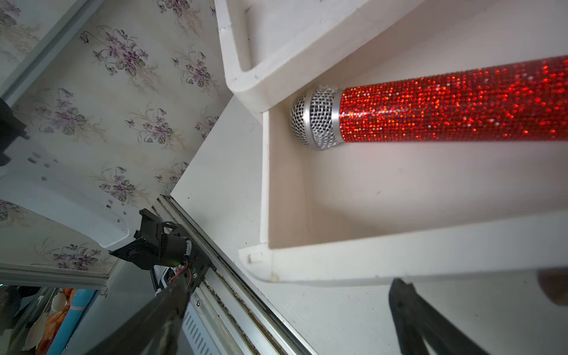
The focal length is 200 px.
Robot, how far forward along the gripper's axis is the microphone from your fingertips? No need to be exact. 5 cm
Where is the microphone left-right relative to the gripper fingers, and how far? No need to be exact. 11 cm to the right
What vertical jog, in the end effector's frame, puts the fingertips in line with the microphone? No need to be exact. 7 cm up
